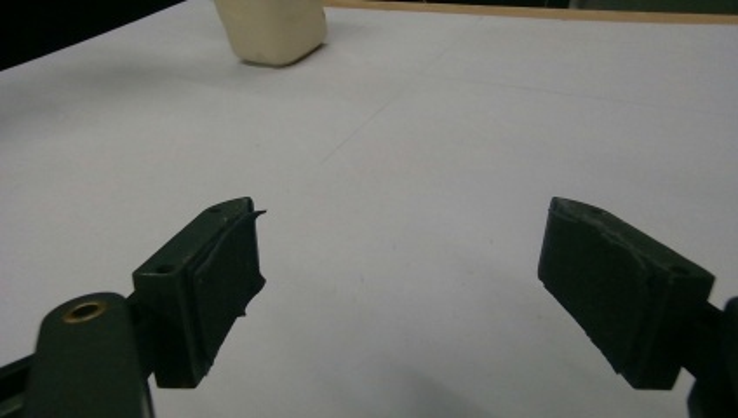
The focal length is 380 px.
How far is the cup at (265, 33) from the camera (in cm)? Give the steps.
Real size ≈ 9.4 cm
Opposite edges: (227, 33), (326, 33)
Size in the image = 326 − 227 = 99 px
Depth = focal length × real size ÷ size in the image = 380 × 9.4 ÷ 99 = 36.1 cm
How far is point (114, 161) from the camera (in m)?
0.274
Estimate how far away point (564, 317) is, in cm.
14.4
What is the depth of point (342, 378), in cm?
13.8
